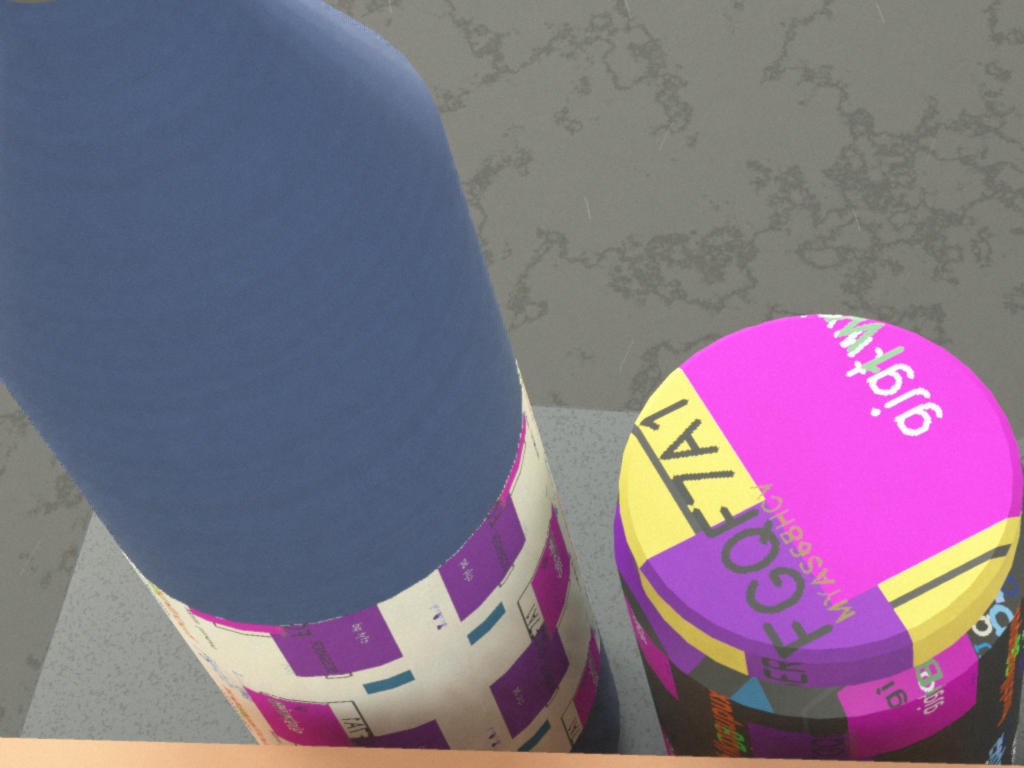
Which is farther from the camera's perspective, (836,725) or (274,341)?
(836,725)

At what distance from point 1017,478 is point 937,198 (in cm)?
102.9

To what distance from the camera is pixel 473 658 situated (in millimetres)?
414

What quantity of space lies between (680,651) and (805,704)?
2.7 centimetres

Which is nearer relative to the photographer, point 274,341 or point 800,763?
point 274,341

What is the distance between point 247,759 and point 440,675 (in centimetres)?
4.2

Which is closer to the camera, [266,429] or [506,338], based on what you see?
[266,429]

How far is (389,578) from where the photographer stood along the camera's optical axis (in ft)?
1.228

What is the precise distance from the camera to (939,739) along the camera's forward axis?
41.1cm

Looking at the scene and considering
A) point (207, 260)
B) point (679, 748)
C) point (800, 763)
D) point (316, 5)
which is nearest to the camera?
point (207, 260)

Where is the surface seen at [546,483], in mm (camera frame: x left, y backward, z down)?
(-7, -423, 21)

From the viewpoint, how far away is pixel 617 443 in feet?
1.884

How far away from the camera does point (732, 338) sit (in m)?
0.416

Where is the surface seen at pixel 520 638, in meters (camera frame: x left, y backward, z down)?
(-0.002, -0.426, 0.054)

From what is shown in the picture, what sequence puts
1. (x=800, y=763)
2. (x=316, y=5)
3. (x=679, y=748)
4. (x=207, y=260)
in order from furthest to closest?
(x=679, y=748), (x=800, y=763), (x=316, y=5), (x=207, y=260)

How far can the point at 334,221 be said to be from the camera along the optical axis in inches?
12.29

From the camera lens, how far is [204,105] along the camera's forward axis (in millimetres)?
296

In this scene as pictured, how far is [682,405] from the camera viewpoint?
41.0 cm

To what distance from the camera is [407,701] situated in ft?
1.360

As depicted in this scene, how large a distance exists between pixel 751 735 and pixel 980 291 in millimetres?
982

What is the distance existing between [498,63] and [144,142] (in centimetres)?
124.9

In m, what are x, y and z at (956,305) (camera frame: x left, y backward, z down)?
(-0.297, -1.339, -0.052)

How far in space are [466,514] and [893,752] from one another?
0.104m
